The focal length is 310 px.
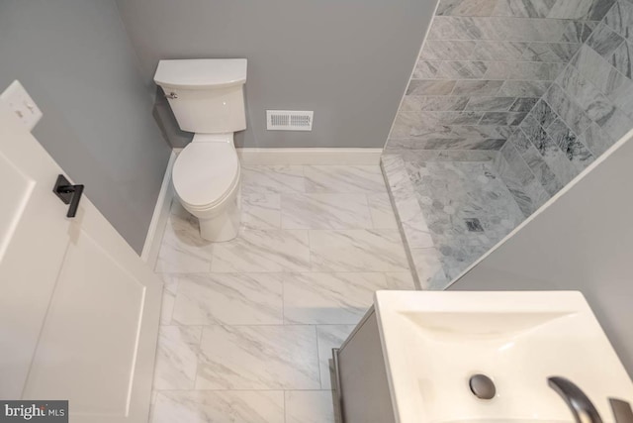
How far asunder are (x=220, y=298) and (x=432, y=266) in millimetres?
1156

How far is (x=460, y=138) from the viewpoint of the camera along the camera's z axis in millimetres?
2133

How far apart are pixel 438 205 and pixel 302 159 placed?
3.20 feet

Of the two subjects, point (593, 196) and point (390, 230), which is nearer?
point (593, 196)

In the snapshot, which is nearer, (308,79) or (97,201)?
(97,201)

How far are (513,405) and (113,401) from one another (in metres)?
1.19

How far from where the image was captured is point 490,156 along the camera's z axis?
2270 millimetres

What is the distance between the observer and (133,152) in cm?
151

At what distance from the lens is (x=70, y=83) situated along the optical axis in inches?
42.4

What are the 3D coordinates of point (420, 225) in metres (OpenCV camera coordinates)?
(0.64, 0.08, 1.89)

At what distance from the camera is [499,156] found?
2.23 metres

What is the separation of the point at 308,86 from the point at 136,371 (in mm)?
1591

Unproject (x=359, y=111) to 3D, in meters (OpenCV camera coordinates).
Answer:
(0.27, -0.62, 1.92)

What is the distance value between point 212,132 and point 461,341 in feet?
5.11

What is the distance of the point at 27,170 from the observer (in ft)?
2.28

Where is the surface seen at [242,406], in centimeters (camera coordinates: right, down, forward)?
(-31, 82, 129)

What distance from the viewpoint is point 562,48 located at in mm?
1661

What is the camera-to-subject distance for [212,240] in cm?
179

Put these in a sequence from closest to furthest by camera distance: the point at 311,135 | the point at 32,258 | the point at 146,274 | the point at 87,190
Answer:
1. the point at 32,258
2. the point at 87,190
3. the point at 146,274
4. the point at 311,135

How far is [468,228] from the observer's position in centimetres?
193

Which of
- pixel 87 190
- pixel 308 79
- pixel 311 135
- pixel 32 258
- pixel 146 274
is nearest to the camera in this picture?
pixel 32 258

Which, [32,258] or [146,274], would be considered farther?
[146,274]

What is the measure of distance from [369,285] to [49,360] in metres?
1.32
